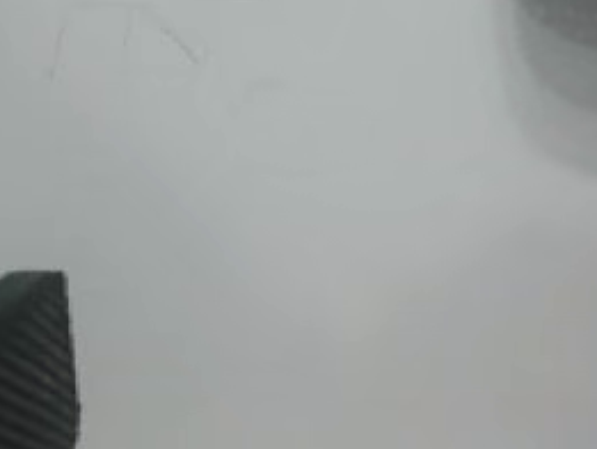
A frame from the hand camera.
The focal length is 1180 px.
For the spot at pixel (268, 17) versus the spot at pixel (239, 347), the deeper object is the spot at pixel (268, 17).
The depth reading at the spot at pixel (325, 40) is 44.3 cm.
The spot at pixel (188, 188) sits 41.0 cm from the camera.
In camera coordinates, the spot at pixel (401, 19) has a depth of 44.8 cm.
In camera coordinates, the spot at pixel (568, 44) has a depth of 44.1 cm.
